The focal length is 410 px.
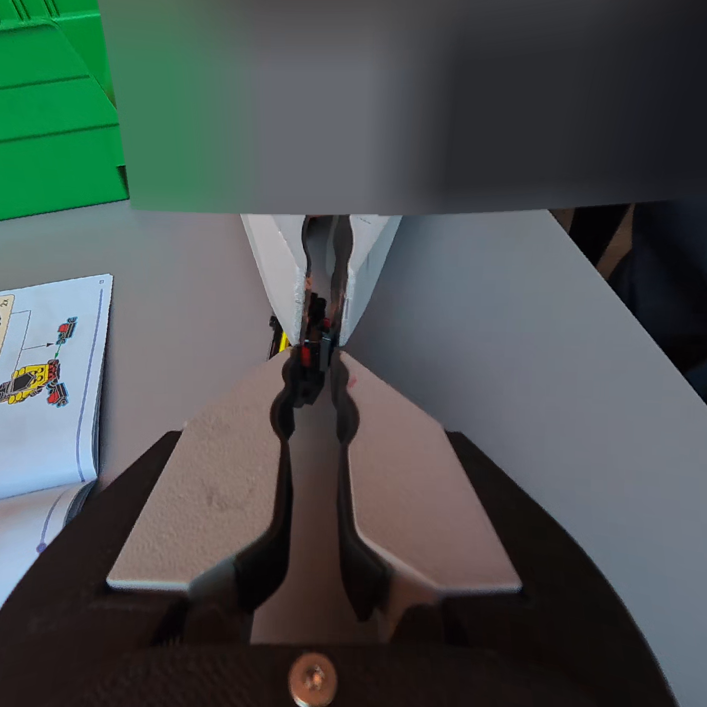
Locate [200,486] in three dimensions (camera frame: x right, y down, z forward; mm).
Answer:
(-30, 27, 76)

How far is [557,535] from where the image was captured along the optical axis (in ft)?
0.238

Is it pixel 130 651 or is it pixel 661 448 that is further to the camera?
pixel 661 448

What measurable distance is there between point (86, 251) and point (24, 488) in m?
0.158

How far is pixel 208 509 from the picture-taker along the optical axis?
72 mm

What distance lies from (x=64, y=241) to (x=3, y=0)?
0.764 ft

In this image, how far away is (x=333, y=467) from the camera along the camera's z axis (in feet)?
0.588

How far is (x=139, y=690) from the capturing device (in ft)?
0.141

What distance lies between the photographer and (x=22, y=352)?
0.680 feet

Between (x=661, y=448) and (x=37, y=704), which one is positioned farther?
(x=661, y=448)

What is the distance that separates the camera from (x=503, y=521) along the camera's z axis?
0.074 meters

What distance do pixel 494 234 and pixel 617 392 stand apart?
12.4 centimetres

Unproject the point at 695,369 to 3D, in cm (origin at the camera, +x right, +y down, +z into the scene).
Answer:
(17.1, 1.1, 22.7)

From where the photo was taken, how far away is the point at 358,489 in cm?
7.8

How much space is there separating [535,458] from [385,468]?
129mm

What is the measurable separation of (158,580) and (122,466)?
5.41 inches

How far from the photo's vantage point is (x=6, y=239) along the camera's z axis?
26.2 cm

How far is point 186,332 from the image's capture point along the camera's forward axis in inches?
8.73

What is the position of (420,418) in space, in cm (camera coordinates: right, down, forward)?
(1.5, 1.6, 10.0)

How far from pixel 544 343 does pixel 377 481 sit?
0.584 ft
